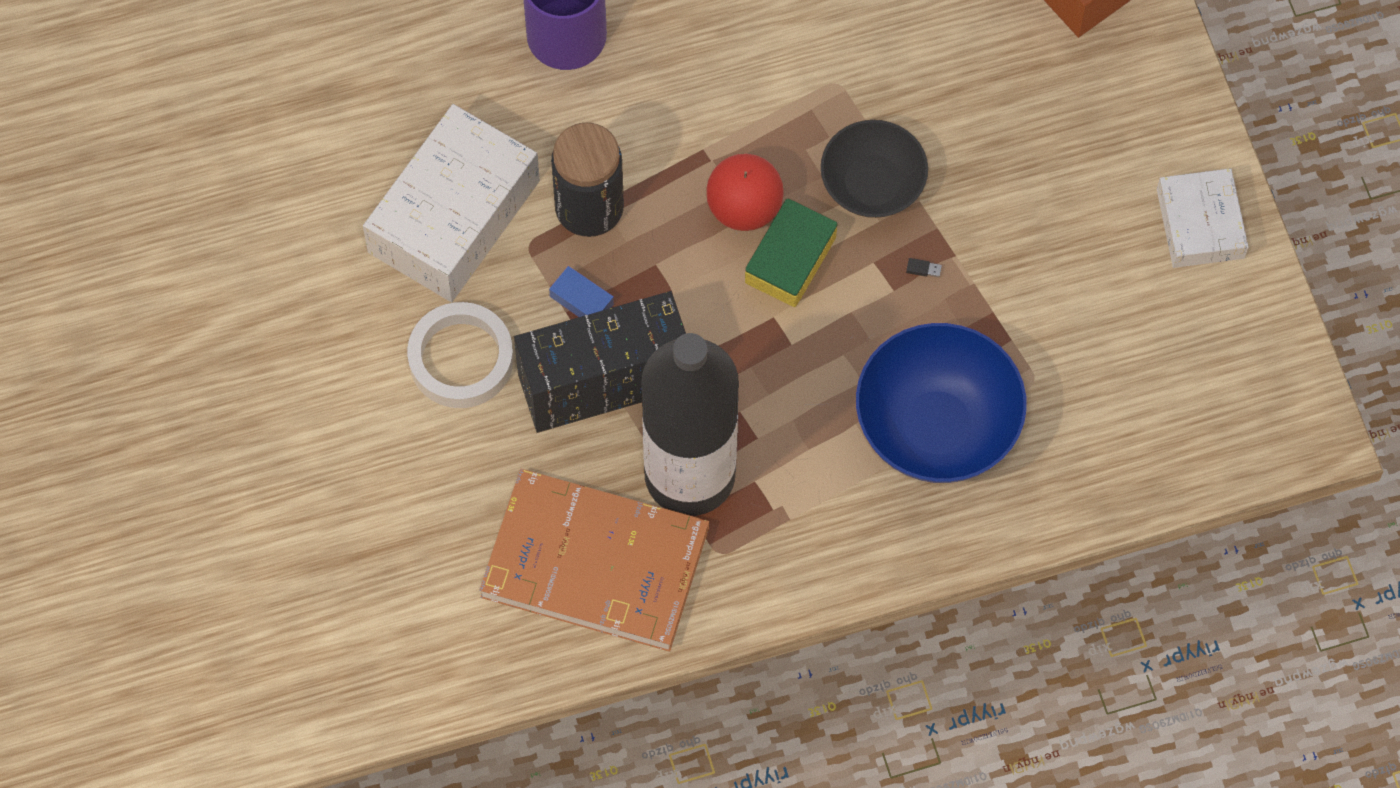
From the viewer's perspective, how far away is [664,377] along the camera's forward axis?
3273 millimetres

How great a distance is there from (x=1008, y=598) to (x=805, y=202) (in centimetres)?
90.1

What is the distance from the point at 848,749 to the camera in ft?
14.129

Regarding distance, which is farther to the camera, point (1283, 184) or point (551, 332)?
point (1283, 184)

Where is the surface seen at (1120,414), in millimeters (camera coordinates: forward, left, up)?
(3550, -407, -20)

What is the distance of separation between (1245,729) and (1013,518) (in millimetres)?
920

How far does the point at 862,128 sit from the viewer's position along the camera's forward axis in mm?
3635

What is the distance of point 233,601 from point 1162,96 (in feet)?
3.455

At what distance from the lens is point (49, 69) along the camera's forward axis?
3.685 metres

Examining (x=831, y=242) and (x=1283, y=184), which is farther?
(x=1283, y=184)

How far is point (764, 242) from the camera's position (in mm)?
3578

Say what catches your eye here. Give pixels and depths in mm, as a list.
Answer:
- plug [923, 268]: 3599 mm

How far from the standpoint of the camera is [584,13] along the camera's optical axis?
358.7 centimetres

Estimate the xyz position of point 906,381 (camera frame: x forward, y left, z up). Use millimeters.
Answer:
(3550, -200, 12)

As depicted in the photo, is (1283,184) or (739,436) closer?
(739,436)

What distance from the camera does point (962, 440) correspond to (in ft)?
11.595

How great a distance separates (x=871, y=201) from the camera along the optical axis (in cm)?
362.9

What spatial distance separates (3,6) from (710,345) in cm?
89.6
